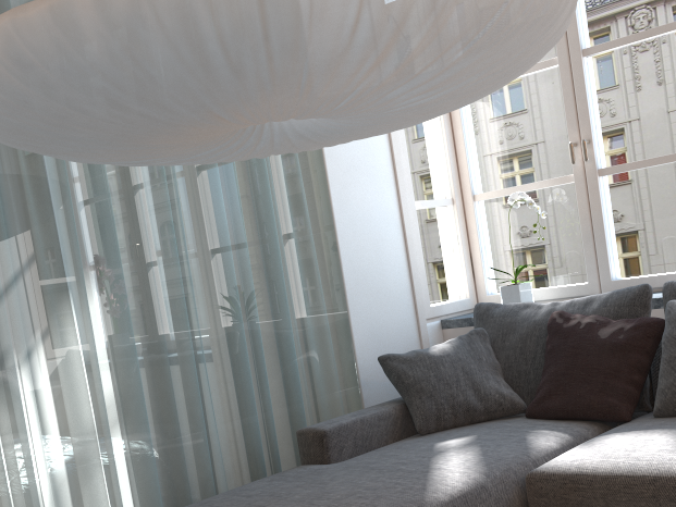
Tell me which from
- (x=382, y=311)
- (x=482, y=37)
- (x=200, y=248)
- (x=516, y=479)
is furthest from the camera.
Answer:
(x=382, y=311)

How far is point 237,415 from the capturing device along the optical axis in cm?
364

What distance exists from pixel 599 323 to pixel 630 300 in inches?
6.2

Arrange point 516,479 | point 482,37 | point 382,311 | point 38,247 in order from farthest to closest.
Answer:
1. point 382,311
2. point 38,247
3. point 516,479
4. point 482,37

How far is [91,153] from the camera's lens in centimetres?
230

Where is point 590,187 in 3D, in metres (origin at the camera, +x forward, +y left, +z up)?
(4.36, -1.14, 0.30)

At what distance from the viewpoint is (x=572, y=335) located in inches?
142

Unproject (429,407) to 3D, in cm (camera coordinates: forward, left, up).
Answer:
(367, -35, -59)

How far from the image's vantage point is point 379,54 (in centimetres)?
186

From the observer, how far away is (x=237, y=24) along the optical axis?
170 cm

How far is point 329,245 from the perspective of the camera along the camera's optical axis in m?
4.12

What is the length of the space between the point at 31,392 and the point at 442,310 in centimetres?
216

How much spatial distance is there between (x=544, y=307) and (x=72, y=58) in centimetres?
259

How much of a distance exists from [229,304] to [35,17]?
2047 mm

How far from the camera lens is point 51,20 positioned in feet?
5.63

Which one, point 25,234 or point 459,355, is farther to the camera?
point 459,355

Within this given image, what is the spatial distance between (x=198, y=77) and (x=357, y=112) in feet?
1.54

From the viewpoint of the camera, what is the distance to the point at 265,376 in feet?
12.4

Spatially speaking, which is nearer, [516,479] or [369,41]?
[369,41]

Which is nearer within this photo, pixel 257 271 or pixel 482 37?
pixel 482 37

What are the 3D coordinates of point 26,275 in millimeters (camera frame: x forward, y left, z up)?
(3110, 988, -74)

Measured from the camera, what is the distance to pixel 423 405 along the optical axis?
368cm

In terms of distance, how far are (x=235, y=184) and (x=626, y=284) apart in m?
1.80
